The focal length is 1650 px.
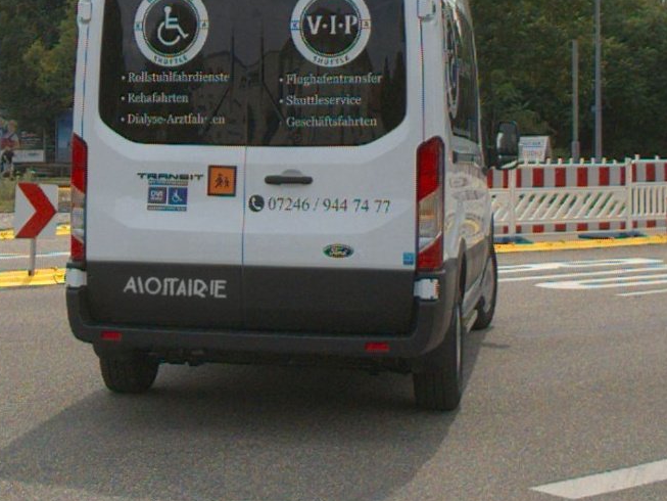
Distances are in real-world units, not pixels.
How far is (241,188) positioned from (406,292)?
916mm

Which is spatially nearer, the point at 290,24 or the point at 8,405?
the point at 290,24

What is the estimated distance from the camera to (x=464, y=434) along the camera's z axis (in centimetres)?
846

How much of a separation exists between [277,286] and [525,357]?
345cm

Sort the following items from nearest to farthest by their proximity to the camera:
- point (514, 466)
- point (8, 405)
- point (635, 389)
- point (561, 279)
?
point (514, 466) < point (8, 405) < point (635, 389) < point (561, 279)

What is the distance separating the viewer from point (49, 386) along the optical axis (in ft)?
30.8

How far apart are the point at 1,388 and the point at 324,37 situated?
2.93m

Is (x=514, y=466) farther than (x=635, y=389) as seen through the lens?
No

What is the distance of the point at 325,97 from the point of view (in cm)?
801

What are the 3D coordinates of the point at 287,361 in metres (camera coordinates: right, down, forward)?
(-0.26, 0.58, 9.18)

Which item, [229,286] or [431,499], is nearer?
[431,499]

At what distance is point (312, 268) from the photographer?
8.01m

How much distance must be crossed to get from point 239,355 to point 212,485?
191 cm

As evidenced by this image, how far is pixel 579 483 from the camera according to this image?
7.48 m

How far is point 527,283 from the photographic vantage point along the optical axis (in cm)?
1637

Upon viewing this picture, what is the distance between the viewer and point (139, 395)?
9.07m

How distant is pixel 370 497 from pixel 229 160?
1.83 meters

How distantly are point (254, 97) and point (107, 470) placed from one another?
1858 millimetres

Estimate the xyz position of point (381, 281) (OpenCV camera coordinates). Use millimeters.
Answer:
(222, 141, 7984)

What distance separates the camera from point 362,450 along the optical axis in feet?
25.9

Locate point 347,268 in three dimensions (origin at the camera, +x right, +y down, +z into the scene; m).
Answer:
(0.06, 0.08, 7.96)

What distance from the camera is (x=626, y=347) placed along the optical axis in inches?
456

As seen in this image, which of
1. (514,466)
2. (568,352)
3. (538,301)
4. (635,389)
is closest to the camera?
(514,466)
